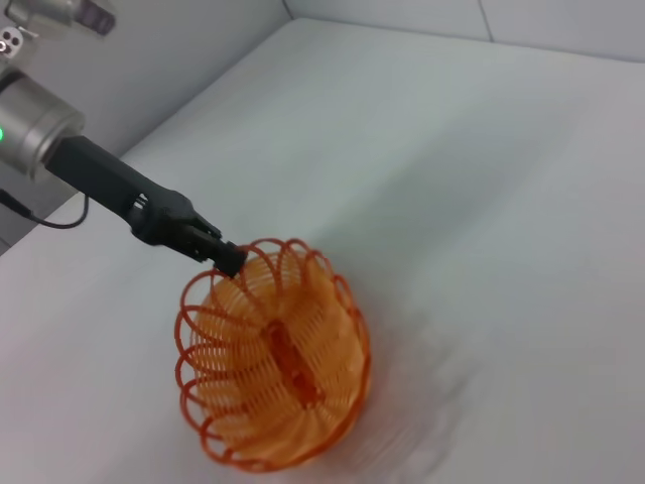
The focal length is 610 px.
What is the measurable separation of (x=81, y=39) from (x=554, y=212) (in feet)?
2.11

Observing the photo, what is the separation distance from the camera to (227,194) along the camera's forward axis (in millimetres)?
707

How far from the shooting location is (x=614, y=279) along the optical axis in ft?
1.40

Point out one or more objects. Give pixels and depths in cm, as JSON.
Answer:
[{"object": "basket", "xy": [274, 376], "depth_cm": 49.5}, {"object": "wall", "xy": [182, 61], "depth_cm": 89.7}]

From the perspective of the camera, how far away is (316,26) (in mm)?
927

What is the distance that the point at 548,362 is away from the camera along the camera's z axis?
0.40 meters

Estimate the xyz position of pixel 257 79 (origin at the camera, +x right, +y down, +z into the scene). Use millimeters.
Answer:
(-105, -240, 895)

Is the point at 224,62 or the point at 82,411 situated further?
the point at 224,62

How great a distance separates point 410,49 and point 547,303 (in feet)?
1.41

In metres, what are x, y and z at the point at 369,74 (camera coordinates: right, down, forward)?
(0.050, -0.210, 0.759)

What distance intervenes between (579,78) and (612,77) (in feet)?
0.09

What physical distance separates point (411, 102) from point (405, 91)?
2.7 centimetres

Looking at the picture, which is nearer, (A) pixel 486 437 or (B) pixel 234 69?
(A) pixel 486 437

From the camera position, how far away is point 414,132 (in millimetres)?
631

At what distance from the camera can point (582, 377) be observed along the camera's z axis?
0.39 m

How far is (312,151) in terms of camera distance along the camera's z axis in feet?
2.27

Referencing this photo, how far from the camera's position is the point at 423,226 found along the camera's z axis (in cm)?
53.1

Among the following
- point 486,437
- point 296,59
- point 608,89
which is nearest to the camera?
point 486,437
